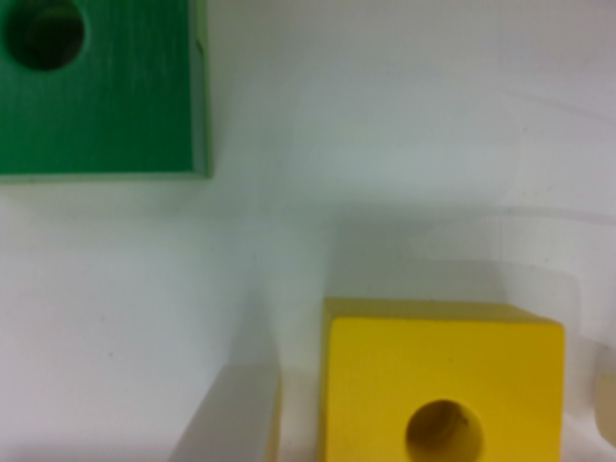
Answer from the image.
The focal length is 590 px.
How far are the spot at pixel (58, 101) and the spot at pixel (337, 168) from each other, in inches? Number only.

3

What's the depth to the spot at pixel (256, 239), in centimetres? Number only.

15

